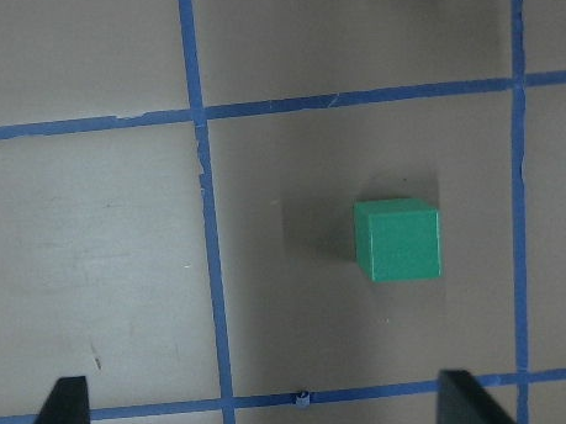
| the green block seen at 398,231 distance (gripper tips) | 26.4 centimeters |
